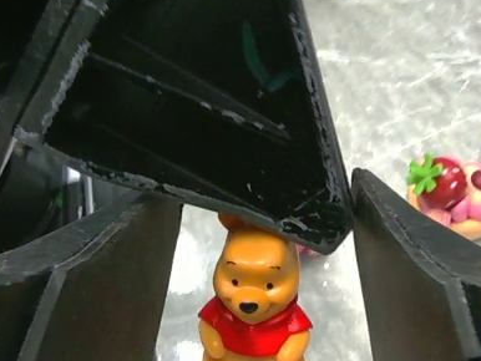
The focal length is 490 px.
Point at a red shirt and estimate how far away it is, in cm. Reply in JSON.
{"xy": [244, 339], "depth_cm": 13.2}
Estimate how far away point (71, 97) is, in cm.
10.3
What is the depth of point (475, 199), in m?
0.296
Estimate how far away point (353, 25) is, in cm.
43.0
